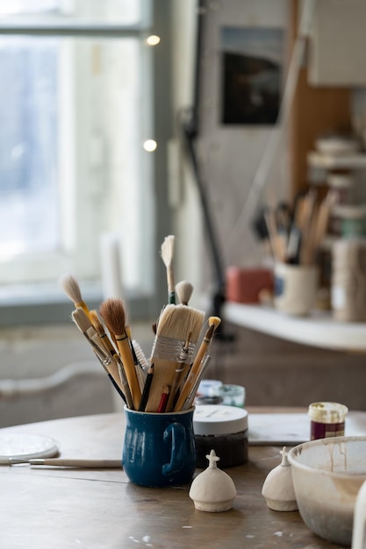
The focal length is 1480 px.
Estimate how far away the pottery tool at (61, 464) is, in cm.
187.9
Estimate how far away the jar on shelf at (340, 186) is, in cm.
288.6
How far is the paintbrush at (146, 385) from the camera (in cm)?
177.0
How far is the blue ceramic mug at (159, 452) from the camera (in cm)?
177.6
